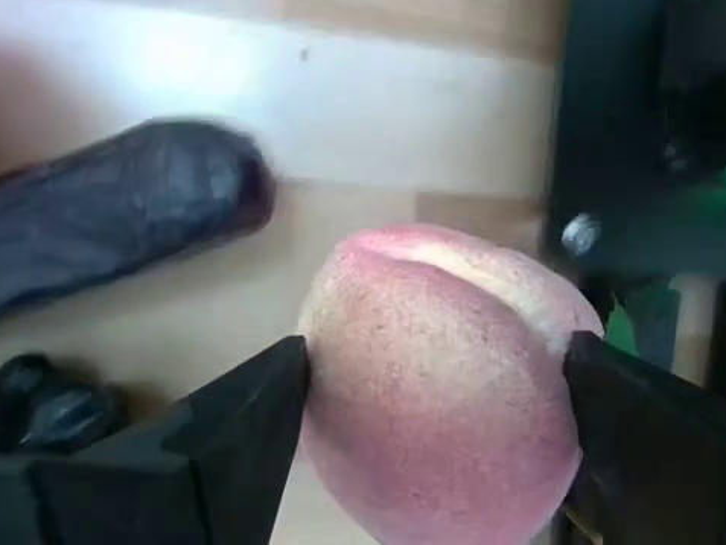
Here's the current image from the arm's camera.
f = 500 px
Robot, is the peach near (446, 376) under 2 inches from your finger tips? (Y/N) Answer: Y
